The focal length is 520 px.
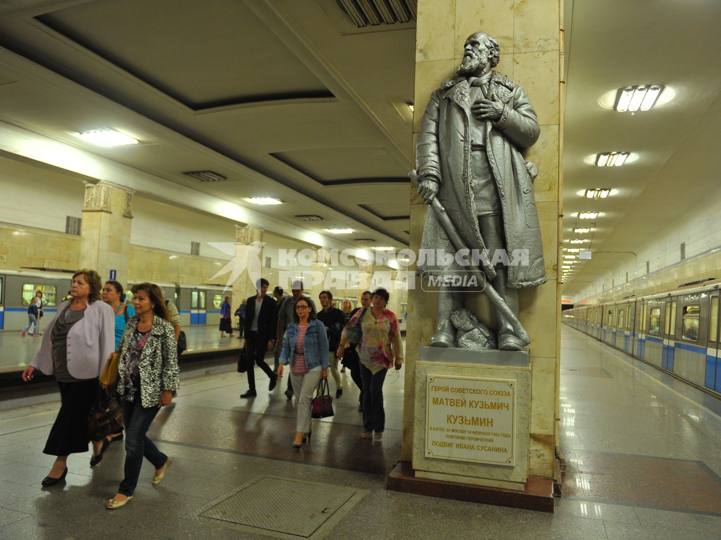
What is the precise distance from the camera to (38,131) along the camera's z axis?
1159cm

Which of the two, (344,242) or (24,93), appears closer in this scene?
(24,93)

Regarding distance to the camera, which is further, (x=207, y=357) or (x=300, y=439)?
(x=207, y=357)

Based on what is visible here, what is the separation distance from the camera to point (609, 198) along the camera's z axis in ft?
52.1

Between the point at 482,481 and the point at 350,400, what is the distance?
4.51 meters

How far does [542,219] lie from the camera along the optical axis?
14.2ft

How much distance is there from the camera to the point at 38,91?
30.8 feet

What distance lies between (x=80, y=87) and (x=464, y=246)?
838 centimetres

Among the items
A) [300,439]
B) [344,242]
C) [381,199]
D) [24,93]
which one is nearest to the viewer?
[300,439]

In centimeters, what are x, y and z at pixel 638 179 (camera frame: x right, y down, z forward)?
(734, -240, 1368)

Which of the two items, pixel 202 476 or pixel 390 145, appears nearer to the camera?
pixel 202 476

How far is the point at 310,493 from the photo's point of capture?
388 cm

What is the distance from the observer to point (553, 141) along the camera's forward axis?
438 cm

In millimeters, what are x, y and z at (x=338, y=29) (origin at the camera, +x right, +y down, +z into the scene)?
(-301, -3309, 7168)

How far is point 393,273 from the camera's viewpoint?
39.2 m

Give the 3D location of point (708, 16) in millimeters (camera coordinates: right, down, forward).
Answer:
(4419, -3219, 6572)

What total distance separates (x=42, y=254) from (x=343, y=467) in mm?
19678

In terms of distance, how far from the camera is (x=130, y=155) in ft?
42.7

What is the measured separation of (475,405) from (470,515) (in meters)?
0.73

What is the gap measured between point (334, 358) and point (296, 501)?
4.63 m

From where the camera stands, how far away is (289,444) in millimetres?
5270

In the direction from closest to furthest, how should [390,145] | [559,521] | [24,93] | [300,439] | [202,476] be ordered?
[559,521] → [202,476] → [300,439] → [24,93] → [390,145]

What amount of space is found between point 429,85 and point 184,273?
24091mm
